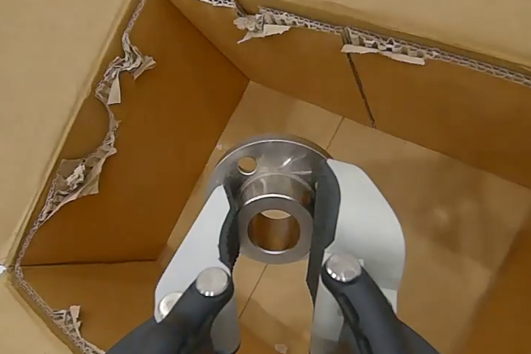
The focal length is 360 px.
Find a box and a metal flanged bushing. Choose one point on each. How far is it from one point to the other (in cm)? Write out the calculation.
Box: at (485, 3), depth ≈ 14.7 cm
Metal flanged bushing: at (269, 176), depth ≈ 12.9 cm
Gap in the image plane ≈ 11.5 cm
Depth gap = 14.7 − 12.9 = 1.8 cm
Straight-line distance = √(gap in the image plane² + depth gap²) = √(11.5² + 1.8²) = 11.6 cm
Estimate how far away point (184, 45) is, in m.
0.279
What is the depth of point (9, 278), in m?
0.234
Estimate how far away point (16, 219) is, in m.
0.232
